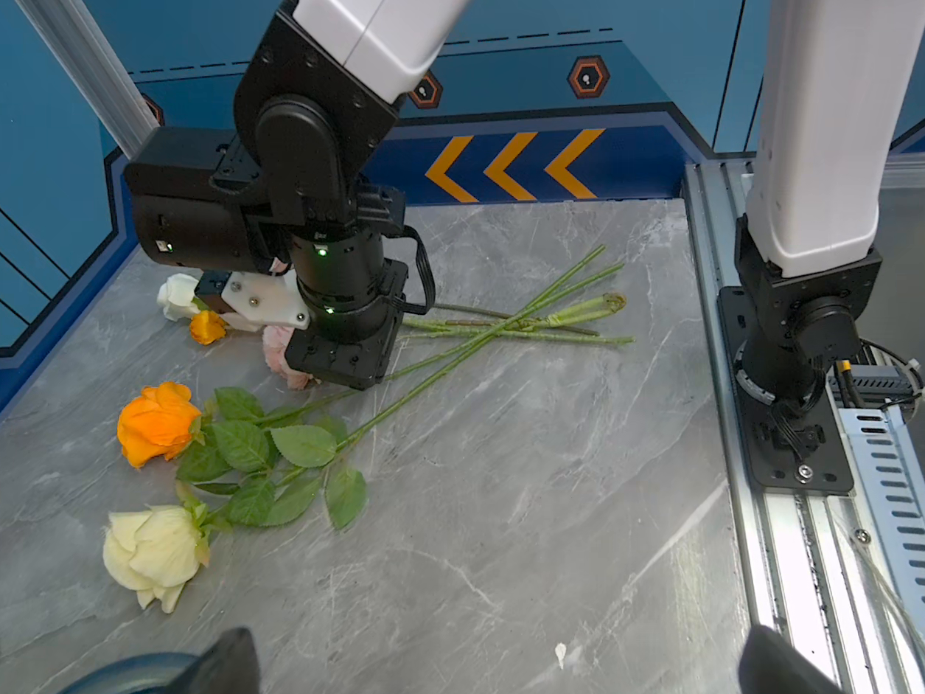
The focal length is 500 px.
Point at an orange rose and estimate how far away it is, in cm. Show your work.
Location: (152, 431)
Edge pixels: (149, 387), (167, 458)
Apparent size = √((167 - 149)² + (458 - 387)²) = 73 px
Real size ≈ 6.2 cm
Distance from the camera = focal length × real size / apparent size = 500 × 6.2 / 73 = 42.5 cm
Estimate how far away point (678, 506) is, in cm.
37.6
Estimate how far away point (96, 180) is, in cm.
64.6
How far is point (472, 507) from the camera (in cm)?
39.5
